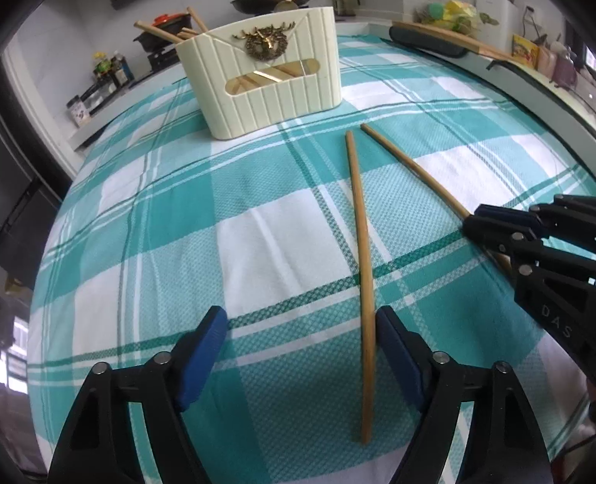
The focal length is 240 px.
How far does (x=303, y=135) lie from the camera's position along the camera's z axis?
0.704 feet

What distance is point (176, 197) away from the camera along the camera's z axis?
196 mm

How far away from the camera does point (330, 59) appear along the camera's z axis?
0.626 feet

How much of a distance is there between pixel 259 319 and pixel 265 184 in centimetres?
10.5

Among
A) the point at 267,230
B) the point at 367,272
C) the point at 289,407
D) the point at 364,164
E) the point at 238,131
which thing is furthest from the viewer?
the point at 238,131

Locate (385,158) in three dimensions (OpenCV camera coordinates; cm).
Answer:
(7.2, -6.9, 18.0)

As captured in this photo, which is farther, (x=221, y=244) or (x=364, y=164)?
(x=364, y=164)

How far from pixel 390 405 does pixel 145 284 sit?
177mm

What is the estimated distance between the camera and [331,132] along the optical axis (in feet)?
0.69

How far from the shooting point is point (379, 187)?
163 mm

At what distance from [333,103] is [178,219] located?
0.668 feet

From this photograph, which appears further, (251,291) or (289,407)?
(251,291)

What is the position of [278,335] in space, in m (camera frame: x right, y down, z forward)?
(-0.010, 0.050, 0.119)

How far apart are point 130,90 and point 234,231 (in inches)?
27.61

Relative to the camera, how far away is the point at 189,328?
0.13m

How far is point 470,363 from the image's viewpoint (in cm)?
8.9

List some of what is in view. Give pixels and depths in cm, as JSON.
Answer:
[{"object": "cream utensil holder", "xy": [262, 73], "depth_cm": 18.6}]

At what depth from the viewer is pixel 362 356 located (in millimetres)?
104
